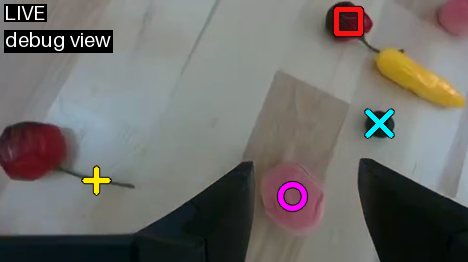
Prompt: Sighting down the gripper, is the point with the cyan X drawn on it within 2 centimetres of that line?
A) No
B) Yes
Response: A

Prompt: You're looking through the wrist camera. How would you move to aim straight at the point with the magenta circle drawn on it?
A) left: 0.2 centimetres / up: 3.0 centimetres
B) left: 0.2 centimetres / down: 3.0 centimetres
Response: B

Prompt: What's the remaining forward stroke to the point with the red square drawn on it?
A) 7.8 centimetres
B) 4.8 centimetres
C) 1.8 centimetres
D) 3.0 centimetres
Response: A

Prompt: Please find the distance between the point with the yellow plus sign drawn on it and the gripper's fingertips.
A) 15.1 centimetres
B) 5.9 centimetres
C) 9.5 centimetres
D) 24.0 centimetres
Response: C

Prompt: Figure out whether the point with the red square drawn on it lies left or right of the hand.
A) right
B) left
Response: A

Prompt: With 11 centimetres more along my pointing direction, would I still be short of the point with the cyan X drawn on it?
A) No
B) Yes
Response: A

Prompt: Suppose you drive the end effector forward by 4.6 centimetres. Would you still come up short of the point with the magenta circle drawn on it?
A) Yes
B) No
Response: B

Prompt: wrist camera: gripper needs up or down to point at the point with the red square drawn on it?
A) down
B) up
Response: B

